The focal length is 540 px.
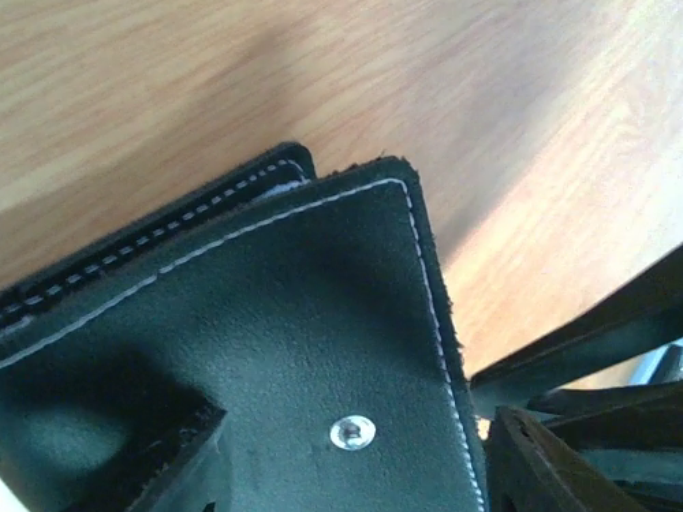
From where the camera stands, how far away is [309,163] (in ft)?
0.369

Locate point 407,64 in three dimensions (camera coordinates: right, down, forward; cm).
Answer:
(1.6, -4.6, 12.7)

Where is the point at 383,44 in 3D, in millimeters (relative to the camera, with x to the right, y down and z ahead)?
(9, -48, 120)

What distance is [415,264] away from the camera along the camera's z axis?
0.327 feet

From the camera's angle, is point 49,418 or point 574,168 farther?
point 574,168

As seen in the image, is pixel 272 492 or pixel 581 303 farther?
pixel 581 303

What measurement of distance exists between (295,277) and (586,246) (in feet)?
0.642

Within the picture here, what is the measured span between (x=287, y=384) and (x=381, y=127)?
6.4cm

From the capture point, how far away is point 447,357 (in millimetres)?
110

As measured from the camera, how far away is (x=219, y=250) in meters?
0.086

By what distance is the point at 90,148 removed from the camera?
3.31 inches

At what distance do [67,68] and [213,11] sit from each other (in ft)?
0.086

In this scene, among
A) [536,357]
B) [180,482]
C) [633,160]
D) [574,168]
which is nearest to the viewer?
[180,482]

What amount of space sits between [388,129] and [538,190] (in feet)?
0.296

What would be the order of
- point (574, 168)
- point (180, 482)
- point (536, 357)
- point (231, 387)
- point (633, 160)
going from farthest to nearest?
point (633, 160) → point (574, 168) → point (536, 357) → point (231, 387) → point (180, 482)

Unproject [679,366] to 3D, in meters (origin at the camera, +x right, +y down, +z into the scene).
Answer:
(0.284, 0.093, 0.438)

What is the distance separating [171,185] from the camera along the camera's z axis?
0.312 feet

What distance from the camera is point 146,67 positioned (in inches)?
3.39

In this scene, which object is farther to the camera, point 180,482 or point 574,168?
point 574,168

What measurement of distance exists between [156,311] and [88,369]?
0.013 metres

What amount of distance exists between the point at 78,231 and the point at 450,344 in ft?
0.237

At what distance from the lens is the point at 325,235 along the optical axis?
0.091 m

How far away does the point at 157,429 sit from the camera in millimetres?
91
